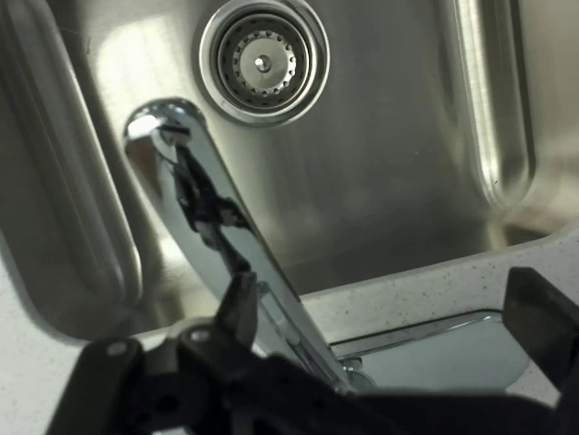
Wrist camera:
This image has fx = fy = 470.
the point at (x=238, y=145) distance from lens ... 443 mm.
viewer distance to the point at (x=551, y=246) ... 304 mm.
spout pixel ... (x=206, y=203)
